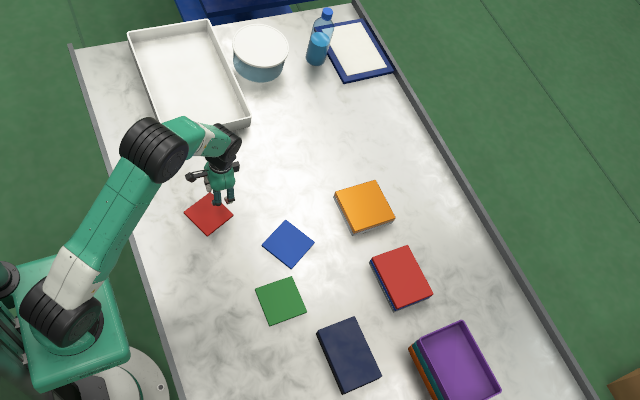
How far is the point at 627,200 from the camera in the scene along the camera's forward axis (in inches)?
122.04

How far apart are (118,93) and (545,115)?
2.449 metres

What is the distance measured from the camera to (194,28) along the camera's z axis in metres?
1.923

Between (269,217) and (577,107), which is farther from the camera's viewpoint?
(577,107)

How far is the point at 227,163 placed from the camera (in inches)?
55.71

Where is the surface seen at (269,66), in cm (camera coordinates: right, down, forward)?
(-16.0, -42.4, 182.3)

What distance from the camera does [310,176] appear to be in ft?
5.769

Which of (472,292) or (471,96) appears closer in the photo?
(472,292)

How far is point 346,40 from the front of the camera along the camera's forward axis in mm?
2041

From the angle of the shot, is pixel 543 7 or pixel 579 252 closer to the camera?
pixel 579 252

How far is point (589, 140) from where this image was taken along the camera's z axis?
3.262 metres

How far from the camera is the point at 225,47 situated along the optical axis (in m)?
1.942

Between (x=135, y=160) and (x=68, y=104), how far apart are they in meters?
1.892

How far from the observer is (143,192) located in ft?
3.551

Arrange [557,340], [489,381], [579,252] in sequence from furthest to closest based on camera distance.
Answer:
[579,252], [557,340], [489,381]

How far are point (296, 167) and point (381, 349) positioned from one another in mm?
598

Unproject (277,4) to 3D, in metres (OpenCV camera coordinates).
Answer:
(-0.189, -0.868, 2.549)

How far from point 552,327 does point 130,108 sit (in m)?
1.401

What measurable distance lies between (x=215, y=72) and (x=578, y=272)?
6.614 feet

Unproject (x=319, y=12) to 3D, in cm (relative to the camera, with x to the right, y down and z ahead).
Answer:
(-0.2, -68.9, 211.0)

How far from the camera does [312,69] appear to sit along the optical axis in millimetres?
1970

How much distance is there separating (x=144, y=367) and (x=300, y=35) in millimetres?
1361

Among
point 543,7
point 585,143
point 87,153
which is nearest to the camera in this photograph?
point 87,153
